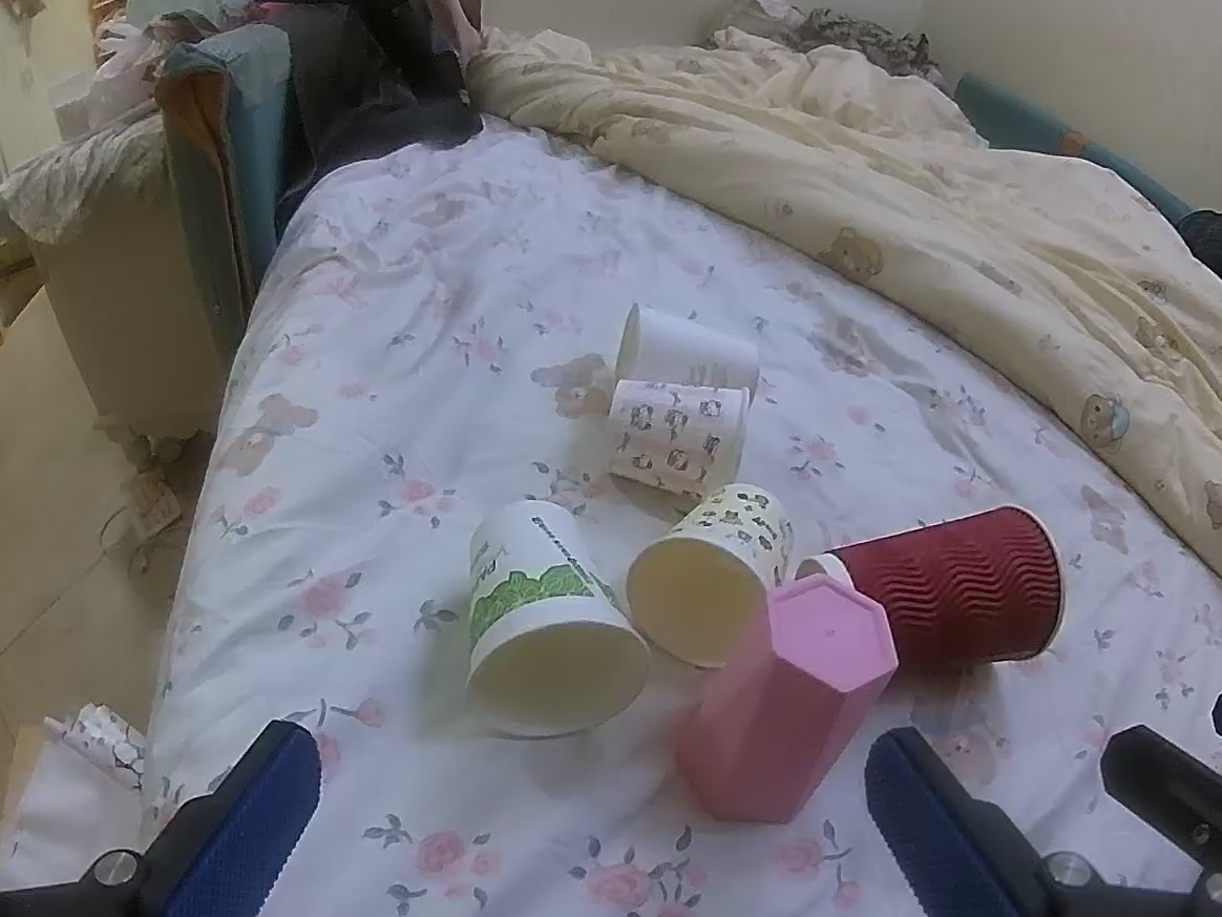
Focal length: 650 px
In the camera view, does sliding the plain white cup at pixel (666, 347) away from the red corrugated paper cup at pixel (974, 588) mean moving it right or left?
left
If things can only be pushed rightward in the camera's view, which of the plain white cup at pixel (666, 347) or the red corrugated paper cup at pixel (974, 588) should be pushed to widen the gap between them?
the red corrugated paper cup
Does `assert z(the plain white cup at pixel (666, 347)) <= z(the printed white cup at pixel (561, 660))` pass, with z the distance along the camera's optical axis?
no
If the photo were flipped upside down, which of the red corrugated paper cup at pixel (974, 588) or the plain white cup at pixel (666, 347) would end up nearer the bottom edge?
the plain white cup
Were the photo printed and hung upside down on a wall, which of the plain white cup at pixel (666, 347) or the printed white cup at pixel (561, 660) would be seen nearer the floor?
the plain white cup
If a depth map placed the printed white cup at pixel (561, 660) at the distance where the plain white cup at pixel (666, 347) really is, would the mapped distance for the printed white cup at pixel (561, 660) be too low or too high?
too high
